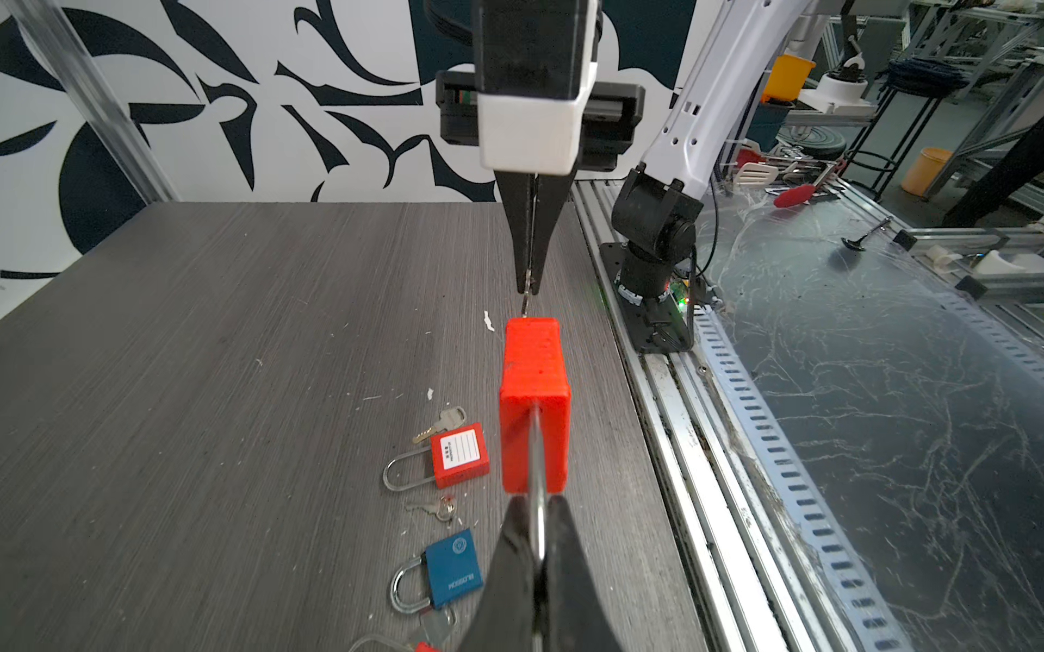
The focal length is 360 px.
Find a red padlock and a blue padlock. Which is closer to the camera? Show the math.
Red padlock: pixel (533, 406), depth ≈ 10.1 cm
Blue padlock: pixel (452, 566), depth ≈ 26.0 cm
Depths: 10.1 < 26.0
Answer: red padlock
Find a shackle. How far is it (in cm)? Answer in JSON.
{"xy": [536, 451], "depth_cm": 9.3}
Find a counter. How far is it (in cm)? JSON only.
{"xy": [226, 395], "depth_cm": 36.3}
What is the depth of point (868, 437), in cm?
35.7
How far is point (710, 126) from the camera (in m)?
0.355
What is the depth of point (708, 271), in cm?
53.1
